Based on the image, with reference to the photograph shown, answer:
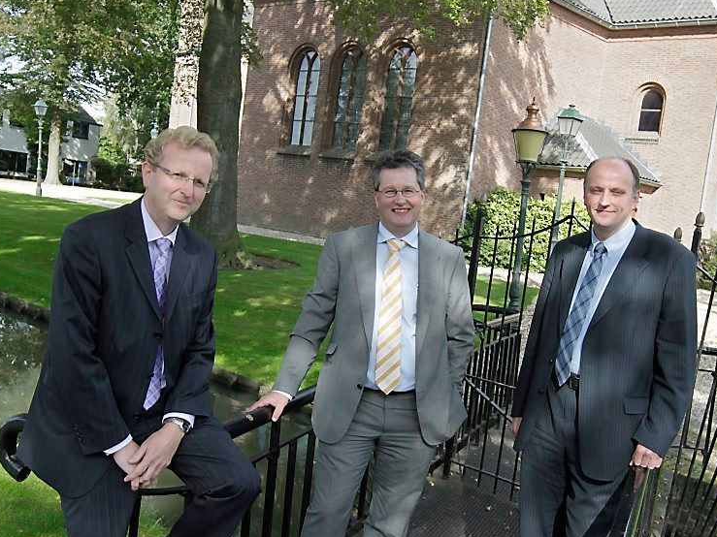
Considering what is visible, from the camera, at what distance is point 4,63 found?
4075cm

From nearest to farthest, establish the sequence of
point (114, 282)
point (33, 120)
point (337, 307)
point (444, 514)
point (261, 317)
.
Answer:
point (114, 282) → point (337, 307) → point (444, 514) → point (261, 317) → point (33, 120)

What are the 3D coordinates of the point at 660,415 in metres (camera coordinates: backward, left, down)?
(-2.39, -1.21, 0.59)

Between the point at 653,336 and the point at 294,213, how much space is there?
844 inches

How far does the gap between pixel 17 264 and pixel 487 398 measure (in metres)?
11.1

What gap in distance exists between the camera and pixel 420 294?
2.67 meters

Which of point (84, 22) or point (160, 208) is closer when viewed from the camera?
point (160, 208)

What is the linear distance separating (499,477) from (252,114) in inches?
884

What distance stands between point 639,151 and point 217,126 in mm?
15958

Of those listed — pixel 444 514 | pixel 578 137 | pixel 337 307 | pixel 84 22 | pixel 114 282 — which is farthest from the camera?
pixel 578 137

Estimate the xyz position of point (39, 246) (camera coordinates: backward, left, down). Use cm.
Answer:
(-1428, 700, -48)

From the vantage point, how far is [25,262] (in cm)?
1261

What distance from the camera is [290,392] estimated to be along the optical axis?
2520 mm

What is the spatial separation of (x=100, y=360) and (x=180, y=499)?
359 centimetres

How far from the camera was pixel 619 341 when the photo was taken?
7.93 feet

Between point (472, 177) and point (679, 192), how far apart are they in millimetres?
7937

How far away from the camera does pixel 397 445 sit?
2664 mm

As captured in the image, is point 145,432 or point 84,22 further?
point 84,22

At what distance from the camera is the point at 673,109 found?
21197mm

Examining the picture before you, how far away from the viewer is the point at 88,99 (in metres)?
40.7

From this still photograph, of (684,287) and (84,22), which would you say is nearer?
(684,287)

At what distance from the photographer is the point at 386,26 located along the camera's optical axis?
20.7 meters

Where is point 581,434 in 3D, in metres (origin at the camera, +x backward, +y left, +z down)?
(-2.44, -0.90, 0.67)
